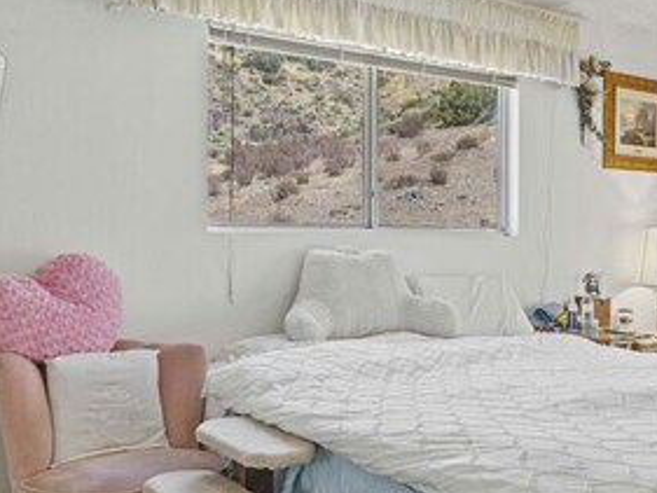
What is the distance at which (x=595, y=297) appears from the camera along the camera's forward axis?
4.28 metres

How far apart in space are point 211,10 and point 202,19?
108 millimetres

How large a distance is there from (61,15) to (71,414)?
1.44 meters

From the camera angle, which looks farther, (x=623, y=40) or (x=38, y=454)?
(x=623, y=40)

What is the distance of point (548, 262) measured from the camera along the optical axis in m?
4.29

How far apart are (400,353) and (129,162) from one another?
1260 mm

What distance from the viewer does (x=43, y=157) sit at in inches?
114

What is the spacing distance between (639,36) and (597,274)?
1457mm

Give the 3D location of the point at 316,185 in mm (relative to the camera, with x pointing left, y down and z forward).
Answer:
(48, -275, 3628)

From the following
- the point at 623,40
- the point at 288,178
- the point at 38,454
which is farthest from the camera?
the point at 623,40

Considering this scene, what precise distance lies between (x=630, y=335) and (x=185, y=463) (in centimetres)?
259

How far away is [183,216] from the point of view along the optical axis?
318 centimetres

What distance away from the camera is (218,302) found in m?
3.25

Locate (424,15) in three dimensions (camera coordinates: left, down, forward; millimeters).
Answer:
(-446, -1068, 3676)

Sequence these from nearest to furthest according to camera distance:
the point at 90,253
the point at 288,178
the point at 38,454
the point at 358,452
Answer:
the point at 358,452, the point at 38,454, the point at 90,253, the point at 288,178

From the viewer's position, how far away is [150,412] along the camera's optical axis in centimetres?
260

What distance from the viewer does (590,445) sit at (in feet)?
5.49

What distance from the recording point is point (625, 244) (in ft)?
15.1

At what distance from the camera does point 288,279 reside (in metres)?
3.43

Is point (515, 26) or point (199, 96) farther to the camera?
point (515, 26)

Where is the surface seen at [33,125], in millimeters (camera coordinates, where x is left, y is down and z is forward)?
(1036, -430, 2891)

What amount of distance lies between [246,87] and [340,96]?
1.59 feet

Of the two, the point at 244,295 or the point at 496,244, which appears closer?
the point at 244,295
